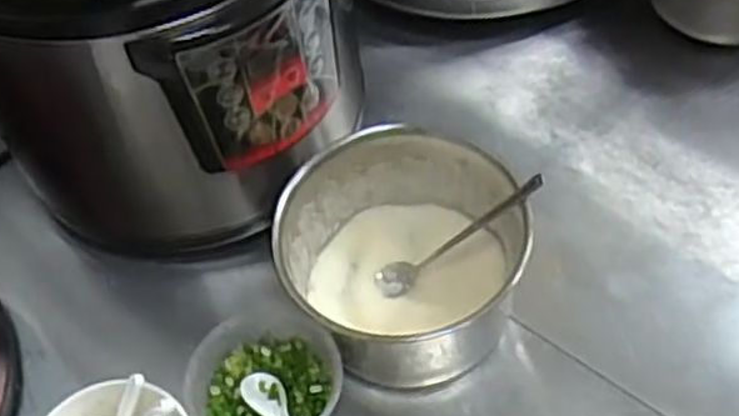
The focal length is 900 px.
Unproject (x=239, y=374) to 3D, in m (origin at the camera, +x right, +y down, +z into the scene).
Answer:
(-0.101, 0.129, 0.696)

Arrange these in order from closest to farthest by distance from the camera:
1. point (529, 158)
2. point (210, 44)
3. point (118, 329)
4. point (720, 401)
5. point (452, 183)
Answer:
point (210, 44)
point (720, 401)
point (452, 183)
point (529, 158)
point (118, 329)

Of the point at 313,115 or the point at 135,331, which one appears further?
the point at 135,331

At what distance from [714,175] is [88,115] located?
0.548 m

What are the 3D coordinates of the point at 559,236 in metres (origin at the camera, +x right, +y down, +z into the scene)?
(0.168, 0.026, 0.788)

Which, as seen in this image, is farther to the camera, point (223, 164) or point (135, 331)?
point (135, 331)

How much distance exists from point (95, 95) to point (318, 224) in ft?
0.667

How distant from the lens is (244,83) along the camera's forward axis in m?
0.653

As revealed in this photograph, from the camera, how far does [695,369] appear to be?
71.1 centimetres

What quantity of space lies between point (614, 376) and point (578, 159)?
8.66 inches

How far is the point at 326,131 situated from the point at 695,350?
382 millimetres

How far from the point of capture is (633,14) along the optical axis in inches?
37.63

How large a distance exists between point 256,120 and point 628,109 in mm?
398

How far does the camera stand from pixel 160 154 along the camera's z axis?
0.771m

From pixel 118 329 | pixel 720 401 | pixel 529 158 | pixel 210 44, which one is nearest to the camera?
pixel 210 44

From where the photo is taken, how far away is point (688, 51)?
0.947m

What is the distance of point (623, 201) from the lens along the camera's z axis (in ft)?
2.643

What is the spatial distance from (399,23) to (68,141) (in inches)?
15.86

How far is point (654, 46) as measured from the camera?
0.951m

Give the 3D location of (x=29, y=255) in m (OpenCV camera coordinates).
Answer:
(-0.367, 0.052, 0.982)

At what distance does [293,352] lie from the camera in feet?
2.305

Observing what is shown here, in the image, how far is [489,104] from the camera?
2.976 ft

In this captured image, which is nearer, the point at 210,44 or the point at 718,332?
the point at 210,44
